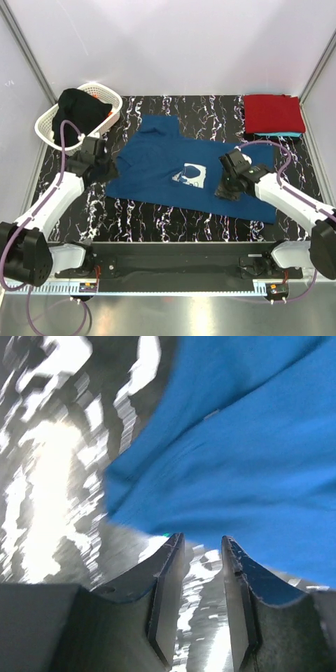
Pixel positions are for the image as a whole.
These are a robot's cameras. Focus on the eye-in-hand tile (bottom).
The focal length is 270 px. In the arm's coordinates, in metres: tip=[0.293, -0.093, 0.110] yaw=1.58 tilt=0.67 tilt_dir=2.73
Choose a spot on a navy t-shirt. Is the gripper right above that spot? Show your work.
Navy t-shirt: pixel (296, 476)
Spot straight below the gripper: (170, 501)
Offset right in the picture ≈ 0.120 m
Offset up in the picture ≈ 0.019 m
Picture right, in the arm's axes = (cos(yaw), sin(yaw)) = (cos(1.58), sin(1.58)) = (-0.009, 1.000)
Picture up, in the arm's axes = (-sin(yaw), cos(yaw)) = (-1.000, -0.009)
Move = offset right × picture right + offset up × picture up = 0.120 × (-0.009, 1.000) + 0.019 × (-1.000, -0.009) = (-0.020, 0.120) m
Goal = tip + move = (0.293, -0.093) + (-0.020, 0.120) = (0.273, 0.027) m
Length of the move = √((-0.020)² + 0.120²) = 0.122 m
Lined up (within 0.02 m)? 0.122 ≥ 0.02, so no
